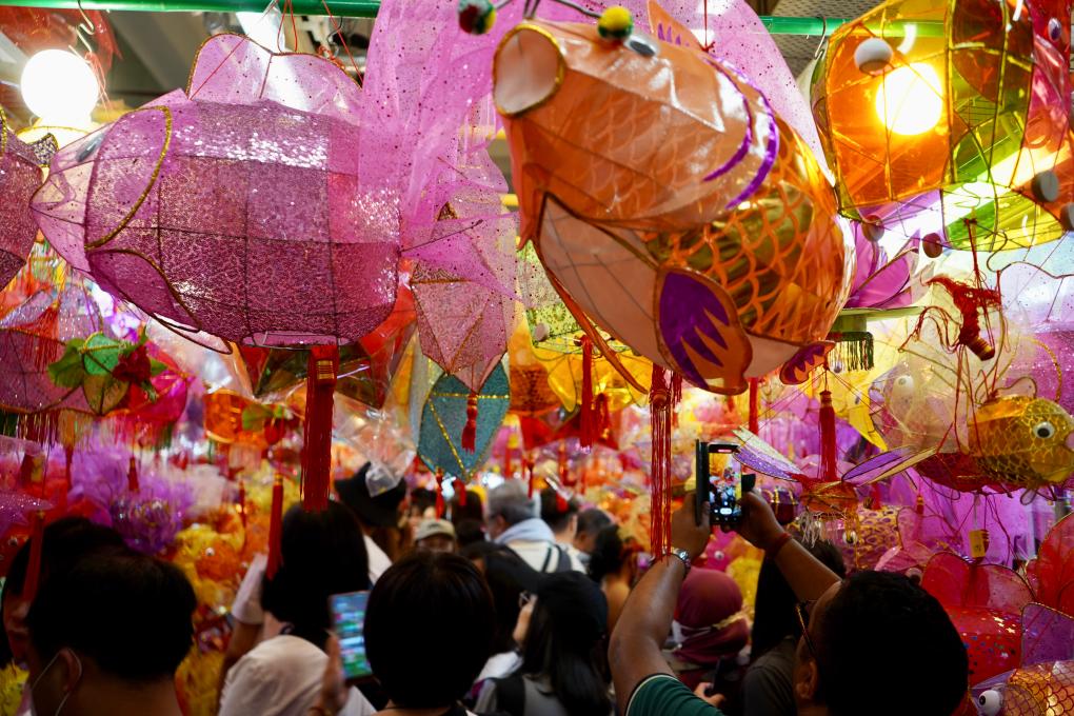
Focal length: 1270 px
Can I get the width of the pink fish lantern at (234, 205)? [meters]
0.34 m.
Quick one: is the fish-shaped lantern at (670, 203) under 0.16 m wide?
No.
Looking at the red tassel at (661, 459), how wide is it? [meters]
0.02 m.
how long is the thing, the red tassel at (661, 459)
[meters]
0.23 m.
Distance from the pink fish lantern at (234, 205) to the fish-shaped lantern at (670, 203)? [meters]
0.52 m.
longest dimension the smartphone at (352, 631)
[meters]
0.15 m.
